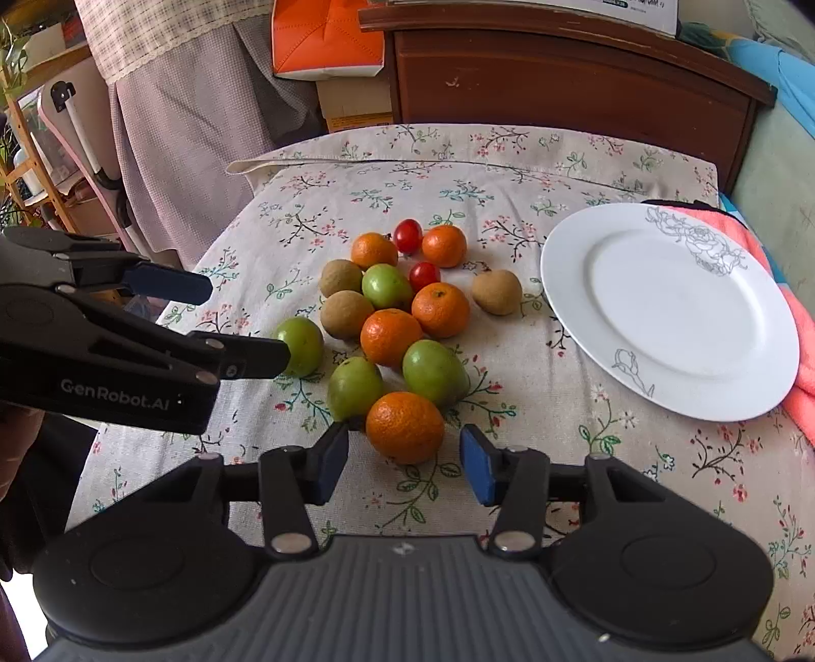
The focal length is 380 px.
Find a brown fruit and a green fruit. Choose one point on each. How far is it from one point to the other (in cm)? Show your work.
Brown fruit: pixel (496, 291), depth ≈ 20.2 cm
Green fruit: pixel (301, 334), depth ≈ 19.3 cm
Gap across the image ≈ 10.7 cm
Depth gap = 20.2 − 19.3 = 0.9 cm
Straight-line distance = √(gap across the image² + depth gap²) = √(10.7² + 0.9²) = 10.7 cm
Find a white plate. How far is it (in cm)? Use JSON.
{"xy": [666, 302], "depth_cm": 20.5}
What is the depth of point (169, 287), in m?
0.172
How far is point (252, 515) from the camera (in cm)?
15.6
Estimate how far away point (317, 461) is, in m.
0.097
